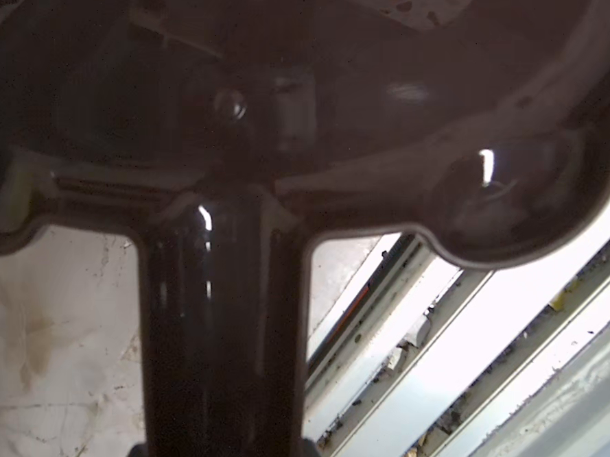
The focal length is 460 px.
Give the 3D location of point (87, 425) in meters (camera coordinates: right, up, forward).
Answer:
(-0.105, -0.089, 0.210)

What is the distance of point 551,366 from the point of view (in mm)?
185

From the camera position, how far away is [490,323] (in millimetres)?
181

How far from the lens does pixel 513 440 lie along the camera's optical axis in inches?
7.61

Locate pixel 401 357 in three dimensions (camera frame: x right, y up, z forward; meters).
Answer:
(0.035, -0.046, 0.189)

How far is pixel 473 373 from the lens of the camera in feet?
0.62

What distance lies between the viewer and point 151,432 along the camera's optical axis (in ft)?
0.26

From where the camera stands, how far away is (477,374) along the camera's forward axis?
0.19 meters

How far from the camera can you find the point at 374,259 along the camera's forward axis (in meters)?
0.18

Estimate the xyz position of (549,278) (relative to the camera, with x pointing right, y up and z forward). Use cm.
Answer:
(7.9, -1.5, 17.4)

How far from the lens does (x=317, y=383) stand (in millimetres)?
198

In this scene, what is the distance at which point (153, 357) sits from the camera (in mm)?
77
